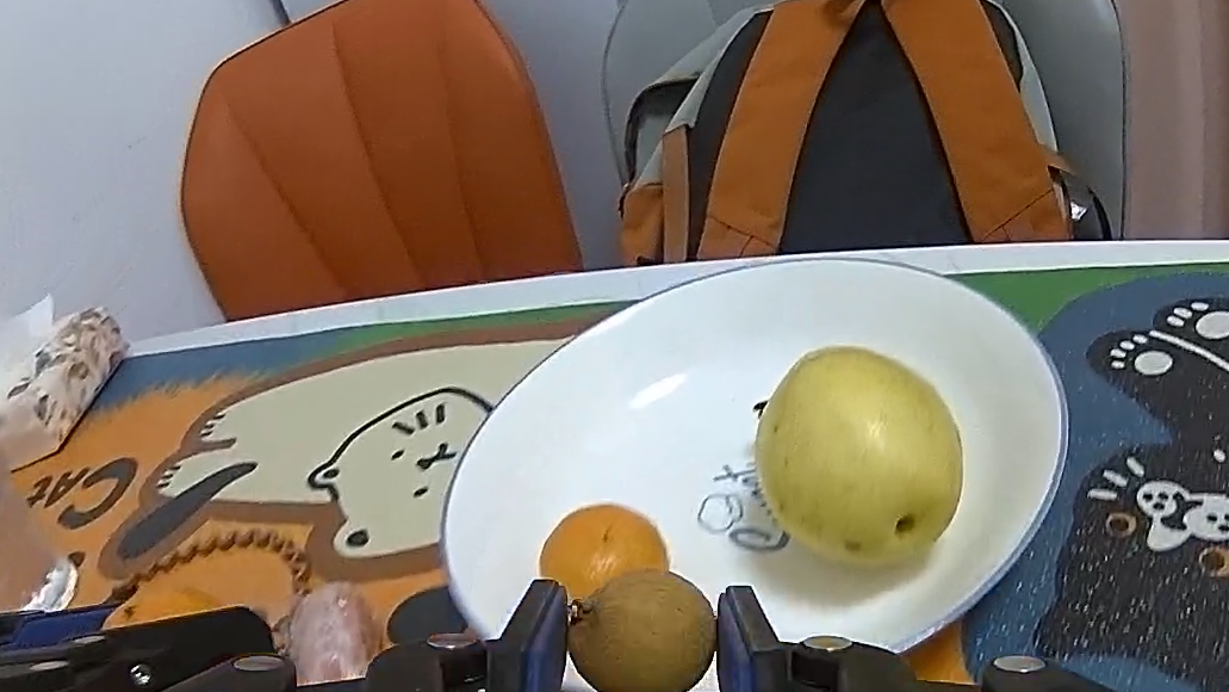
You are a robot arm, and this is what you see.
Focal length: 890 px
Would the large yellow fruit at 856,444 have to shift right in the image to move horizontally toward the orange at 604,541?
no
Would cropping away the left half of this picture keep the large yellow fruit at 856,444 in view?
yes
